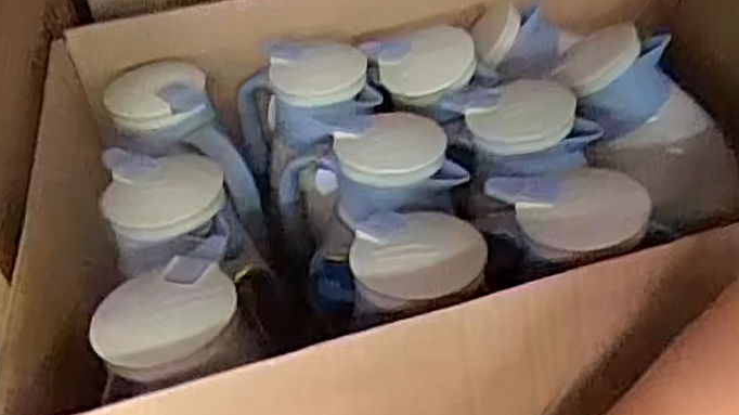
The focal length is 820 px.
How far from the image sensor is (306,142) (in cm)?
72.6

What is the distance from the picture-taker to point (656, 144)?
27.15 inches

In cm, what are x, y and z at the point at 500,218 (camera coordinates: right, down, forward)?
(9.6, 0.8, 59.7)

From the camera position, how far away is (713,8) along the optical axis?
77.5 cm

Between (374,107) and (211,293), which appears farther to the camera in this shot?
(374,107)

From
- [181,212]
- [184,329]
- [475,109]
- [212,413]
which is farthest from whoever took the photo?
[475,109]

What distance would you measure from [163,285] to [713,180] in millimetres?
506

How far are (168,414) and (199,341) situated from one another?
0.064 meters

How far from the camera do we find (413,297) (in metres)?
0.498

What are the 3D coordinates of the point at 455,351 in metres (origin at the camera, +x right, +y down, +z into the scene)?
(0.048, 0.079, 0.452)

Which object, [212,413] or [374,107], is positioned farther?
[374,107]

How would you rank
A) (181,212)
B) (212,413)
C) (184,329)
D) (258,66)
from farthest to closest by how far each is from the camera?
(258,66) → (181,212) → (184,329) → (212,413)

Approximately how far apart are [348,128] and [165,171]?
148 millimetres

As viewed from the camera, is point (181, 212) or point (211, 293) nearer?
point (211, 293)

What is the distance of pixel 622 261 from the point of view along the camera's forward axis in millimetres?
455

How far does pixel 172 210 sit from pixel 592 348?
0.320 meters

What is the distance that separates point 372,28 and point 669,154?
1.141 ft

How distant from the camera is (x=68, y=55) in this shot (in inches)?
30.95

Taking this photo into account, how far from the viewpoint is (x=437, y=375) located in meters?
0.455

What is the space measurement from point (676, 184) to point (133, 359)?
486 mm

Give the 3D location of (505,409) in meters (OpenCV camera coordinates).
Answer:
(0.079, 0.117, 0.475)

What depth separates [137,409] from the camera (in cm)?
42.6

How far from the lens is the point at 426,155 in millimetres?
639
